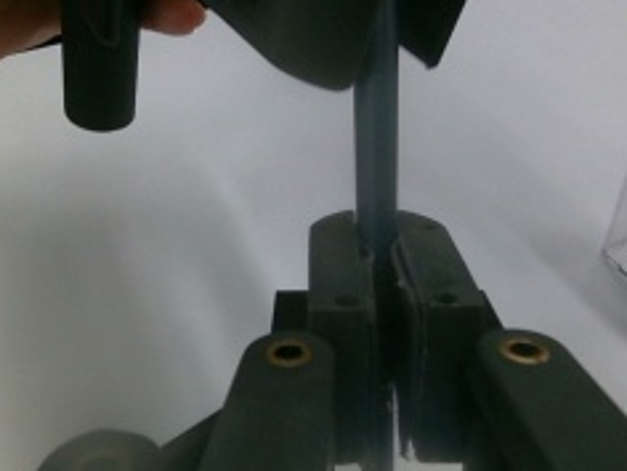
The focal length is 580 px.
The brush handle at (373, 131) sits 8.4 cm from the camera.
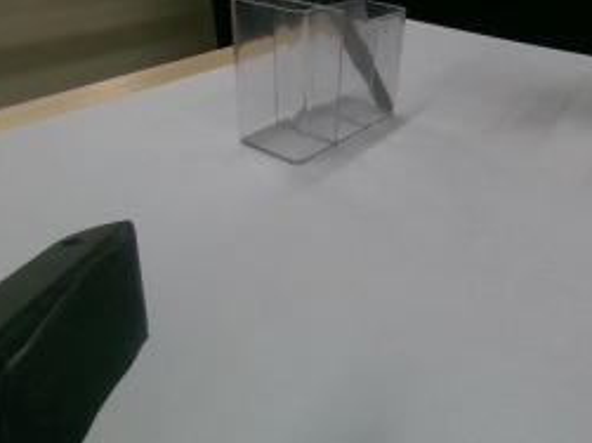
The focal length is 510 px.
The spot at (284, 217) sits 29.3 cm from the camera.
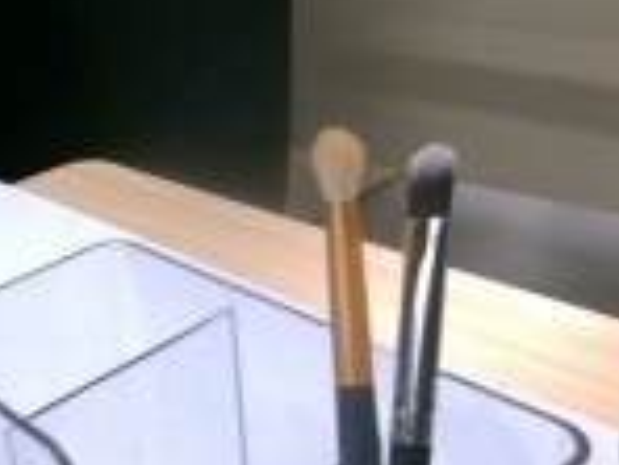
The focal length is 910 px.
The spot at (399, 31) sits 158.9 cm from the camera.
